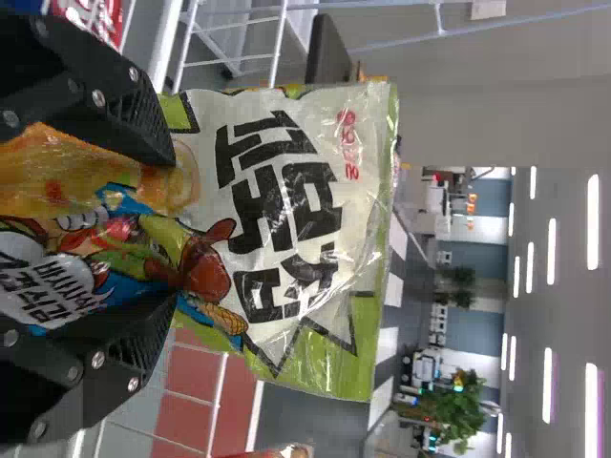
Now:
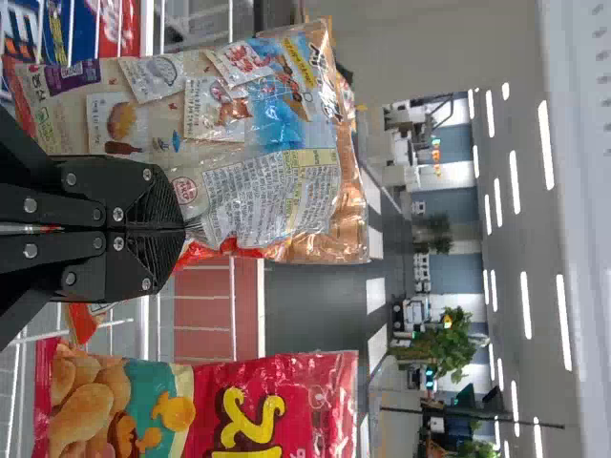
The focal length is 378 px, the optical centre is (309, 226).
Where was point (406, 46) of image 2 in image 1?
[463, 115]
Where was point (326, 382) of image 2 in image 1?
out of view
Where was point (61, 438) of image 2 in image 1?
out of view
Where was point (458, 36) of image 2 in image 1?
[523, 114]
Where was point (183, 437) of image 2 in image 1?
out of view
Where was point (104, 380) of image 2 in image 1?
out of view
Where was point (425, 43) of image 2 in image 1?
[484, 115]
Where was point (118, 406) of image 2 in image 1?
out of view
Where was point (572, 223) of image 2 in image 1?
out of view
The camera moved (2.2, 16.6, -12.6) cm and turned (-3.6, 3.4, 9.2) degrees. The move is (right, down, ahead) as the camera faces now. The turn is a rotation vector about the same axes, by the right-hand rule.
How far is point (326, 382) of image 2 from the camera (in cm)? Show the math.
Match in image 1: out of view, so can't triangulate
Depth ≈ 27.5 cm
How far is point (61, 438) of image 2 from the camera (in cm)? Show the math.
Match in image 1: out of view, so can't triangulate
Depth ≈ 23.4 cm
